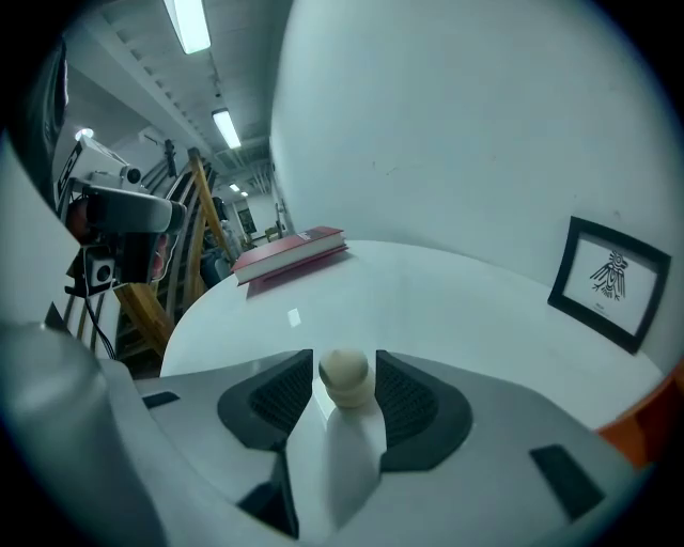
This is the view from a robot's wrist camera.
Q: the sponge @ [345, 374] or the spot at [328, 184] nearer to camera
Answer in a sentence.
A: Of the two, the sponge @ [345, 374] and the spot at [328, 184], the one nearest the camera is the sponge @ [345, 374].
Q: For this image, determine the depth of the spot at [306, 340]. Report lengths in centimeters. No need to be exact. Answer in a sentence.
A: The spot at [306, 340] has a depth from the camera of 19 centimeters.
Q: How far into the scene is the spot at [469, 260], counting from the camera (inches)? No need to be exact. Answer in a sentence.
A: The camera is separated from the spot at [469, 260] by 10 inches.
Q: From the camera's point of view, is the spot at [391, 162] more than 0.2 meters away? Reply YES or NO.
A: YES
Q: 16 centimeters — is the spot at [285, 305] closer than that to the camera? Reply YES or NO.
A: NO
